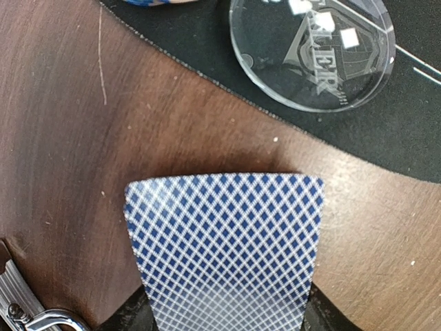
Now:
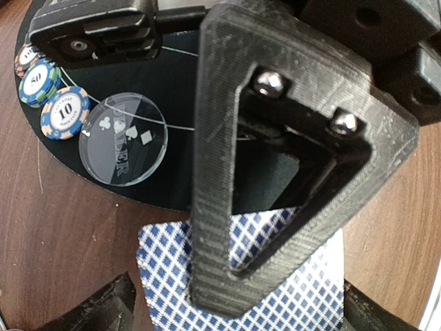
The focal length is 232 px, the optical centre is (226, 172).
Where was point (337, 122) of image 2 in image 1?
out of view
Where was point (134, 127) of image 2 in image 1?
[328, 13]
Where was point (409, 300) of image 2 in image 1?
out of view
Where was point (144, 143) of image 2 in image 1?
[346, 45]
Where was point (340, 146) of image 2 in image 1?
out of view
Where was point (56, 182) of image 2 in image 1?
[140, 84]
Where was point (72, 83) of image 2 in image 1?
out of view
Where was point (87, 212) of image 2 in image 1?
[211, 146]
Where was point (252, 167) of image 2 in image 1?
out of view
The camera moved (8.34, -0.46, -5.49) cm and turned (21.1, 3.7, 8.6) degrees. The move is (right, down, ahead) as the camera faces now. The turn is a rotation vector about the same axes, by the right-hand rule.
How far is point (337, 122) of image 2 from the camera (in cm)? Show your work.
Same point in image 1: out of view, so can't triangulate
Depth by eye ~ 5.0 cm
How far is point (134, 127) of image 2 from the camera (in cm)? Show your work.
Same point in image 1: (328, 13)
Lens distortion: too large to triangulate
Depth by eye ~ 13.7 cm
